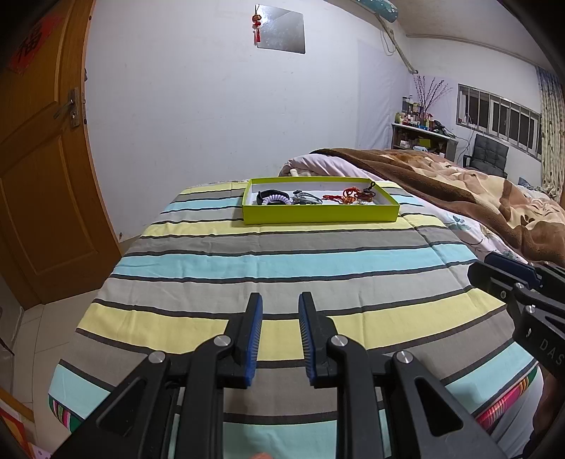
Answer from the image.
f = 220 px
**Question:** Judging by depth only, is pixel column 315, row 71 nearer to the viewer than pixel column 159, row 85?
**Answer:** Nope.

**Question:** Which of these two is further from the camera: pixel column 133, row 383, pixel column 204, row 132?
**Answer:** Comparing how far pixel column 133, row 383 and pixel column 204, row 132 are from the camera, the farther is pixel column 204, row 132.

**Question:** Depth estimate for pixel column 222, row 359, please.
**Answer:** Pixel column 222, row 359 has a depth from the camera of 0.071 m.

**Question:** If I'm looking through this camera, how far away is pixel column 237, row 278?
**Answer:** Looking through the camera, pixel column 237, row 278 is about 0.250 m away.

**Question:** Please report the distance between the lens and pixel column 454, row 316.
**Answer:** Pixel column 454, row 316 sits 0.179 m from the camera.

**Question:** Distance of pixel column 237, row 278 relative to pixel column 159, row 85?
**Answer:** The direct distance between pixel column 159, row 85 and pixel column 237, row 278 works out to 1.246 m.

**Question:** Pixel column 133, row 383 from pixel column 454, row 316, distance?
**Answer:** Measured in 3D, the distance from pixel column 133, row 383 to pixel column 454, row 316 is 0.285 m.

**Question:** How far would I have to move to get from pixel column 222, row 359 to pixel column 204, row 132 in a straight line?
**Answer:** The actual distance between pixel column 222, row 359 and pixel column 204, row 132 is close to 1.339 m.

